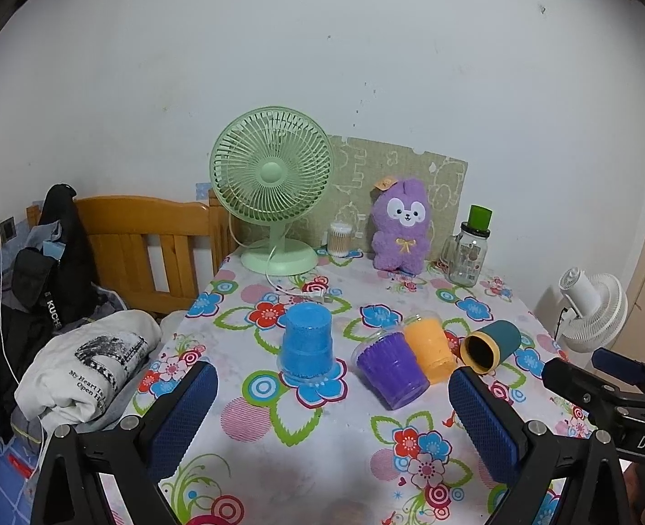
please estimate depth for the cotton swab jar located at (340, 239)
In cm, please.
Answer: Its depth is about 67.6 centimeters.
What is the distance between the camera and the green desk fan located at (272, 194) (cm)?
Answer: 46.7 centimeters.
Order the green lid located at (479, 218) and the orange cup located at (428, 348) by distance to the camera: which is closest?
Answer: The orange cup sits closer.
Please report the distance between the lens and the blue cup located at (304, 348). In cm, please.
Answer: That's 31.0 centimeters.
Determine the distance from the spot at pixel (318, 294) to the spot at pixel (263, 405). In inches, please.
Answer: Approximately 9.6 inches.
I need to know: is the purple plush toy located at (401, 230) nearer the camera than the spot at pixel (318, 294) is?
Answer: No
